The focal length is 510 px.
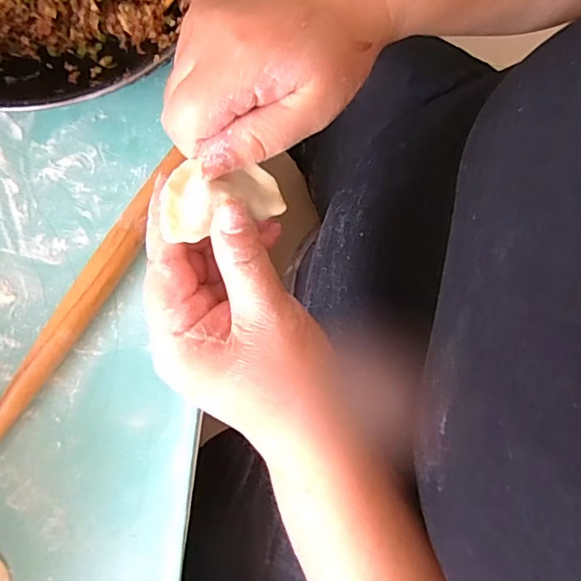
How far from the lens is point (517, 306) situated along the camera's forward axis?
0.603 ft

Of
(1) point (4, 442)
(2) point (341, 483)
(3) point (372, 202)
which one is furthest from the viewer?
(1) point (4, 442)

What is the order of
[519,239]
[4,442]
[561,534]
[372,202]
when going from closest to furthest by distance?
[561,534] < [519,239] < [372,202] < [4,442]

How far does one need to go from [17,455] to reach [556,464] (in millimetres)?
362

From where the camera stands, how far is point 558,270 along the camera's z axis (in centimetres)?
17.4

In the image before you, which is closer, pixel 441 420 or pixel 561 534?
pixel 561 534

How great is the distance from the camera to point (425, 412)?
0.22 meters

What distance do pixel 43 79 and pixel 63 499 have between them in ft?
1.04

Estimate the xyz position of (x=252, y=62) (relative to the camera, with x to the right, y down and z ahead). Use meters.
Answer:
(-0.014, -0.084, 0.173)

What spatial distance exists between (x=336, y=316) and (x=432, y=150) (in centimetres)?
12.7

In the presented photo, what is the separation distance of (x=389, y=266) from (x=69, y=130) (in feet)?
0.94

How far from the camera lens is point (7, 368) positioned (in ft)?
1.29

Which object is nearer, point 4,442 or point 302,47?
point 302,47

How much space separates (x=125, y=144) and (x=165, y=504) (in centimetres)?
27.1

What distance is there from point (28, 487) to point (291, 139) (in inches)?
12.96

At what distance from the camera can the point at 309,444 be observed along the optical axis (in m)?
0.21

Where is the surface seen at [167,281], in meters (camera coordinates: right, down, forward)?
(-0.048, -0.006, 0.204)

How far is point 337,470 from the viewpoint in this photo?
218 millimetres

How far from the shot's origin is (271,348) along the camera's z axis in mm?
203

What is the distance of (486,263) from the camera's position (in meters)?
0.20

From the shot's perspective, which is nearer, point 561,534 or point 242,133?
point 561,534

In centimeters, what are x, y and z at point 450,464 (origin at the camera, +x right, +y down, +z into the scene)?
(6.0, 6.1, 19.9)

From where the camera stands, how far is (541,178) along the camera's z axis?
0.600 ft
